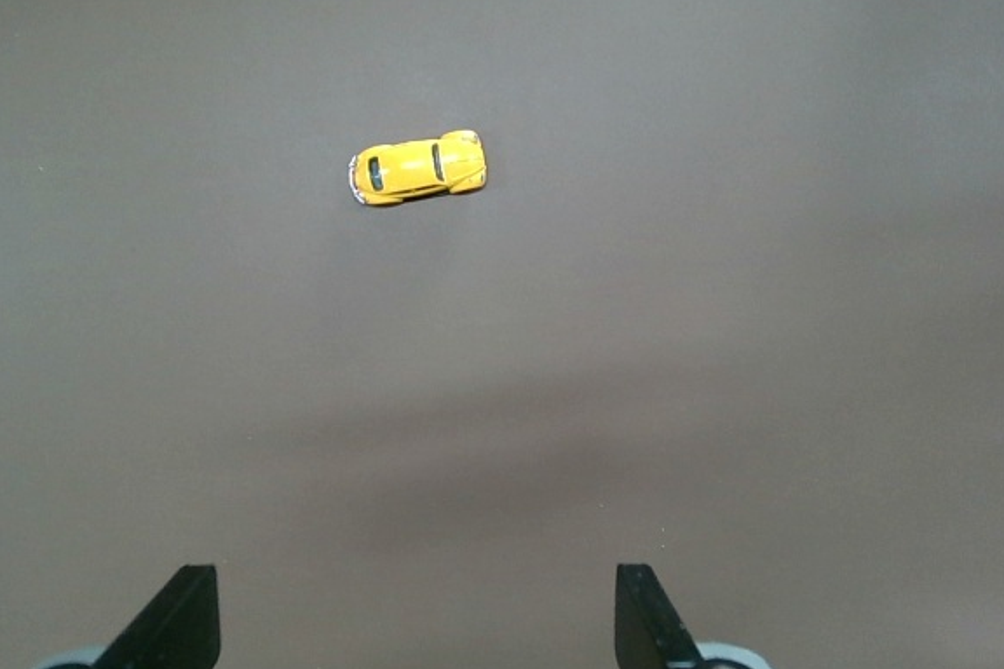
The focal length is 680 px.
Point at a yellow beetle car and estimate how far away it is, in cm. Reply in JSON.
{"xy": [419, 169], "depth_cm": 52.6}
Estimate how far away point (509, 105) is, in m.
0.550
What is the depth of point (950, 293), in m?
0.571
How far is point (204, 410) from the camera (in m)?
0.583
